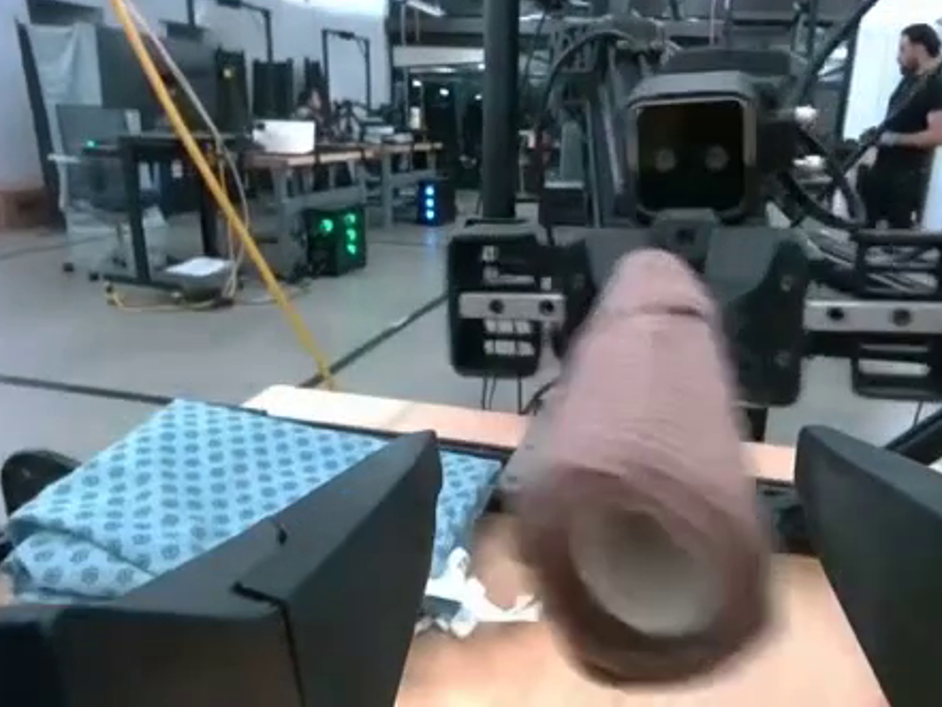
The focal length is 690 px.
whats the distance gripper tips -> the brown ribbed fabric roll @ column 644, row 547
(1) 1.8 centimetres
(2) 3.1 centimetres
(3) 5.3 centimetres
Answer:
1
